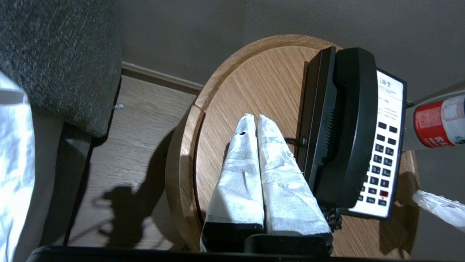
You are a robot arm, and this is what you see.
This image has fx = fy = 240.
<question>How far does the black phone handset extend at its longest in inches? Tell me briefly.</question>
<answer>I make the black phone handset about 7.6 inches.</answer>
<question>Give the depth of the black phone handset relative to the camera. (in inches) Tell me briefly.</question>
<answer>About 11.1 inches from the camera.</answer>
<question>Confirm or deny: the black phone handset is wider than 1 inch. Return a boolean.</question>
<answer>true</answer>
